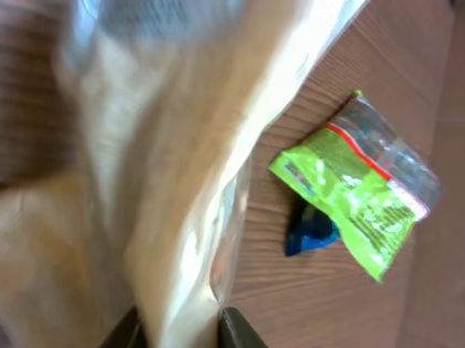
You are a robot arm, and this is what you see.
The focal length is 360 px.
Looking at this photo, what's the depth of the packet @ (353, 169)? A rough figure will do. Say it as you would aloud.
thirty-four centimetres
Sideways move to line up with the packet @ (353, 169), please. A rough figure will do. Say it as you would aloud.
right by sixteen centimetres
